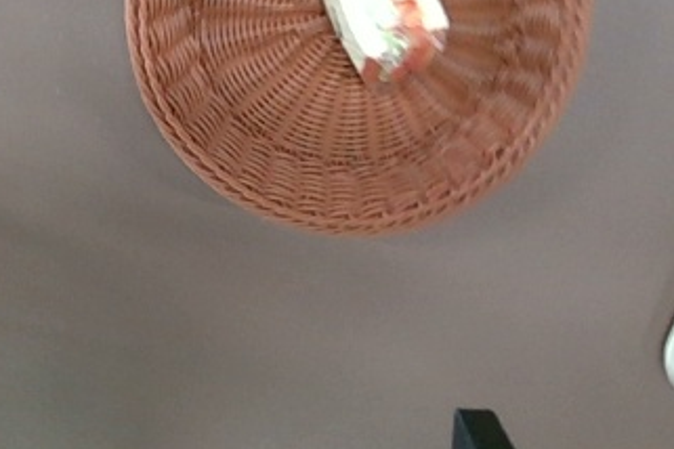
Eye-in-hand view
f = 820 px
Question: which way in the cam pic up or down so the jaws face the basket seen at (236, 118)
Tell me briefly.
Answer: Nudge it up.

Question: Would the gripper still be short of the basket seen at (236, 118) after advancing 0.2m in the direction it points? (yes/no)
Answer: yes

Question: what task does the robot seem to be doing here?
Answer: It looks like a pick or place task with the wrapped item in the basket, though the photo alone doesn't show which.

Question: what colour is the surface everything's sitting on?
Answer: The surface is a brownish grey.

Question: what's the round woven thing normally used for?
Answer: holding or carrying items

